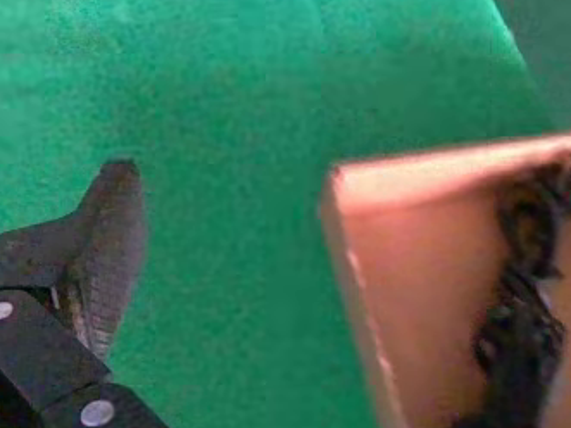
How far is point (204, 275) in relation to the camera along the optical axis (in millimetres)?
438

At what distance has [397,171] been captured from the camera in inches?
17.35

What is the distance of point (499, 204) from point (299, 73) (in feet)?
0.527

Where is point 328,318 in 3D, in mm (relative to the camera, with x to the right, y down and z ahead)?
(26, 59, 440)

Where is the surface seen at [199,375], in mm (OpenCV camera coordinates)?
(-45, 85, 413)

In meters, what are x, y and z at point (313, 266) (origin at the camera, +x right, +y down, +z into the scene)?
(0.017, 0.030, 0.453)

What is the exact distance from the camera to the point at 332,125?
49.4cm

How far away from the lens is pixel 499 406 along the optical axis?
1.362 feet

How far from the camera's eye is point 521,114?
522 millimetres

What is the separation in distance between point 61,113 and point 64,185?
0.051 metres

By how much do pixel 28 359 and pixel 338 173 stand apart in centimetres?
34.0

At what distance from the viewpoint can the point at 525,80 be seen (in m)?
0.536

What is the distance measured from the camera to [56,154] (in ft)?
1.501

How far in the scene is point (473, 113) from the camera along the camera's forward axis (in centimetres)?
51.5

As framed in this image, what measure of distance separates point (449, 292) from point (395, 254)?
4.0 cm

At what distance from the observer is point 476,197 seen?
0.498 m

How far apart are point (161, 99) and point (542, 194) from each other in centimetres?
25.3

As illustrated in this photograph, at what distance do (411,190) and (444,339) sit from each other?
3.63 inches
